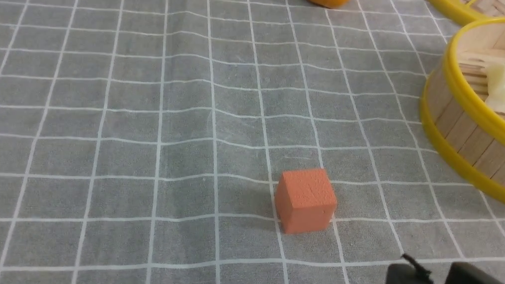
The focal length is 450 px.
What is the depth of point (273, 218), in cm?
35.1
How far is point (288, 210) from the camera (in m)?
0.331
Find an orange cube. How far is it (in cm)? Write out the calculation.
Pixel: (305, 199)
Edge pixels: (301, 169), (310, 232)
Apparent span = √((310 − 301)² + (232 − 169)²) = 64 px
True span ≈ 4.9 cm
Depth = focal length × true span / apparent span = 450 × 4.9 / 64 = 34.5 cm
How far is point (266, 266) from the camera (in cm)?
32.1
